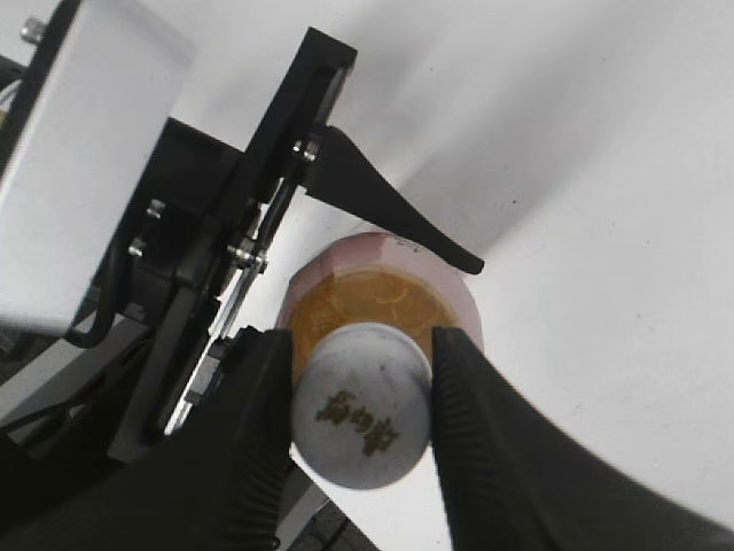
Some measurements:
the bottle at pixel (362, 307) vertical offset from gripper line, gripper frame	up: 0.1 centimeters
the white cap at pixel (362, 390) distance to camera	10.7 centimeters
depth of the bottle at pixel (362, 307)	14.5 centimeters
